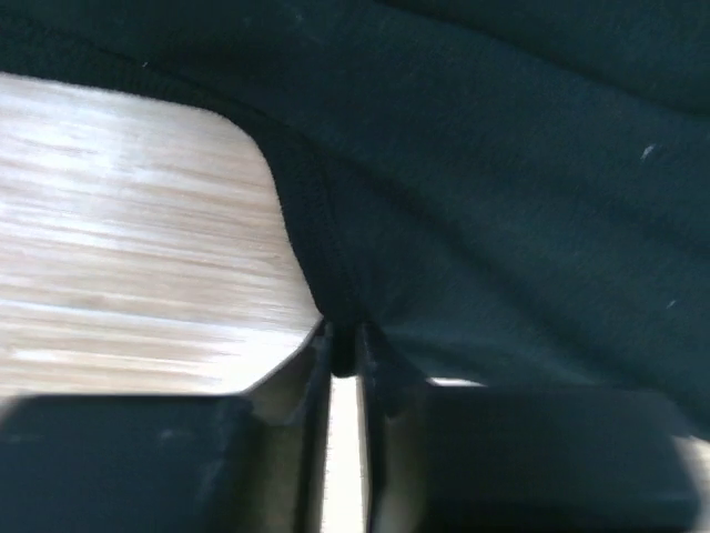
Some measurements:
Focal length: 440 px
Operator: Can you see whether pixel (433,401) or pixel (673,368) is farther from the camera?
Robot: Pixel (673,368).
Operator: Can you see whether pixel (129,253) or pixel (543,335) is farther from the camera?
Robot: Pixel (543,335).
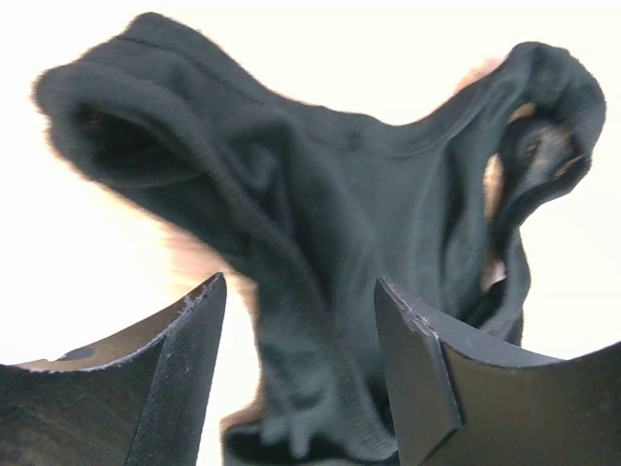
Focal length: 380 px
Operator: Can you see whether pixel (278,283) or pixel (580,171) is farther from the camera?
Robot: Pixel (580,171).
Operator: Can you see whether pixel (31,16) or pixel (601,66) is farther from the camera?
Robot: Pixel (601,66).
